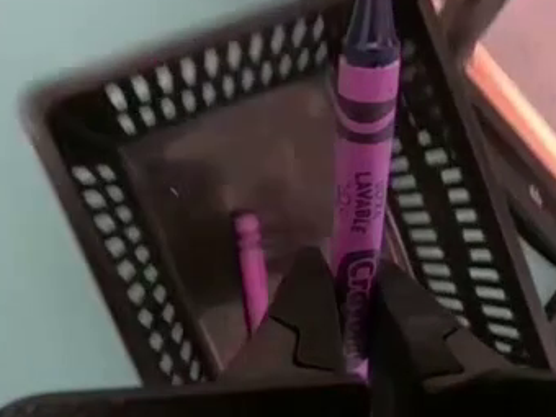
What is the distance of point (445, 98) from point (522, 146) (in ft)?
0.173

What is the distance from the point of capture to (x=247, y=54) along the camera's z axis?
0.156 metres

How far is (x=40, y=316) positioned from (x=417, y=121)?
138mm

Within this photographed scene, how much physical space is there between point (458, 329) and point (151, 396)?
5.4 centimetres

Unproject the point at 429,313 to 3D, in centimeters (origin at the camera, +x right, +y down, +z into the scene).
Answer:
(2.3, 1.6, 8.1)

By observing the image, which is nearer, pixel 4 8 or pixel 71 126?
pixel 71 126

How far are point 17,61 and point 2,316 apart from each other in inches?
3.27

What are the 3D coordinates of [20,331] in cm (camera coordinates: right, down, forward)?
(-8.4, 4.0, 17.6)

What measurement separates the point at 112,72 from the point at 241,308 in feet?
0.305

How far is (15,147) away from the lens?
17.5cm

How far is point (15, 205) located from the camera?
175 mm

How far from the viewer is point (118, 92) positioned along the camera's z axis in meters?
0.144

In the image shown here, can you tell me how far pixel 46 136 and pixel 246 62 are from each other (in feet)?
0.203

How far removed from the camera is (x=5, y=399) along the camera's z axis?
0.175m

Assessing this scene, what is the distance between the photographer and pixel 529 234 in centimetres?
19.2

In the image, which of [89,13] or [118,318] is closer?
[118,318]

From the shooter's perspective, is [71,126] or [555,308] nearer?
[71,126]

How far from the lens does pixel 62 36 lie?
177 millimetres

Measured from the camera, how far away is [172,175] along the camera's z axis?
0.604 feet

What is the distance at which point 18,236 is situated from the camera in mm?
176

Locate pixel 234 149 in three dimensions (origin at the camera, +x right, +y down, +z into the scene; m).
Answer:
(-0.015, -0.021, 0.189)
